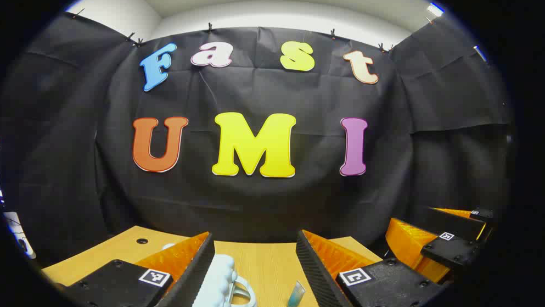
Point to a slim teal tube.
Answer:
(297,295)

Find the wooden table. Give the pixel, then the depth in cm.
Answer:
[266, 266], 46.6 cm

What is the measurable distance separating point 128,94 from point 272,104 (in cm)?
75.9

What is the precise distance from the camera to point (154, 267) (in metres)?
0.059

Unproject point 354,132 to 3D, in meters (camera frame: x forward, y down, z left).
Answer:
(0.737, -0.111, -0.382)

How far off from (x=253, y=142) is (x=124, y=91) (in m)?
0.777

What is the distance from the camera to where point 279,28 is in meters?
0.752

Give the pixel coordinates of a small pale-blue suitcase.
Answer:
[217, 293]

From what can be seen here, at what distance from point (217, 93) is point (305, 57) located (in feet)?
1.602

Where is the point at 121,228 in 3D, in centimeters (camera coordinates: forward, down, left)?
(57.7, 45.1, 79.9)

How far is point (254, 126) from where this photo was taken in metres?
0.697

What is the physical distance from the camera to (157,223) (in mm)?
623

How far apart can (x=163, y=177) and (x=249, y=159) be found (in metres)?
0.395

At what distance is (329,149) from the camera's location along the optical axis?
72.1 cm

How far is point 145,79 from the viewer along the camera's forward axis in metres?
0.652

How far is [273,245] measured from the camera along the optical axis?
24.70 inches

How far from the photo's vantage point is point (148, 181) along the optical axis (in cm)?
63.4
